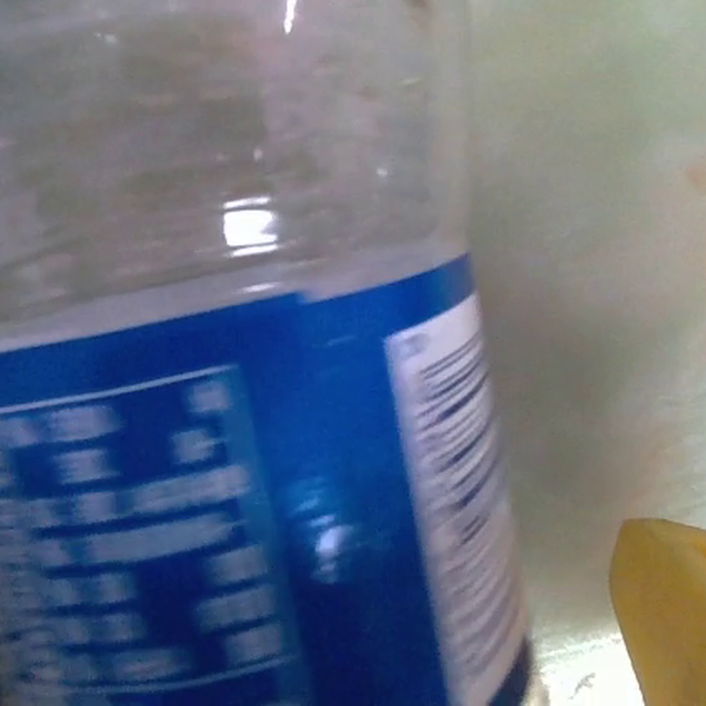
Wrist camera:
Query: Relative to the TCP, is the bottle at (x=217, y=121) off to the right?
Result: No
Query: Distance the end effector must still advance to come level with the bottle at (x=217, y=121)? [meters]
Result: ~0.026 m
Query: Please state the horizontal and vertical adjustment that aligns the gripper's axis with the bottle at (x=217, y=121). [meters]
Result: 0.018 m left, 0.050 m up
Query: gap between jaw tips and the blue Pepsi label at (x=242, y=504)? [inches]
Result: ~1.9 in
